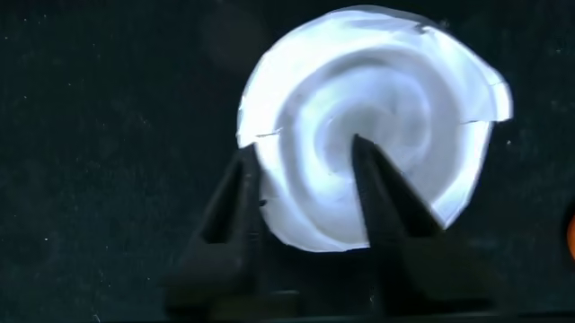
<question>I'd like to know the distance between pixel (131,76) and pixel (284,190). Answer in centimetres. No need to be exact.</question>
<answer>About 8cm, straight-line.</answer>
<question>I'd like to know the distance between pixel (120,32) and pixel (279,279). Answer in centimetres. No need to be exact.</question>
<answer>About 15cm, straight-line.</answer>
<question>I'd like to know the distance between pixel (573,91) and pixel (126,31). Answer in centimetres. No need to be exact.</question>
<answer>About 20cm, straight-line.</answer>
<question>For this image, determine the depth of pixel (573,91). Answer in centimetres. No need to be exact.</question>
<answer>Roughly 14cm from the viewpoint.</answer>
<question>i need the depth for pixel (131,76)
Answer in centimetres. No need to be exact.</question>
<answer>It's roughly 12cm from the lens.</answer>
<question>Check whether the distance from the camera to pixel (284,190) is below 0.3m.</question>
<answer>Yes</answer>
